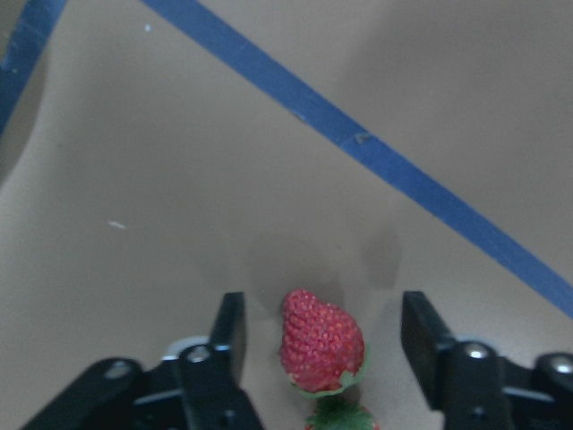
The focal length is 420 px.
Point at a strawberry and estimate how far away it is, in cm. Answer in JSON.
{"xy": [323, 348], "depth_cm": 13.9}
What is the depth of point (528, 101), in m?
0.134
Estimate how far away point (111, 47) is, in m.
0.128
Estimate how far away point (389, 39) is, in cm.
12.7
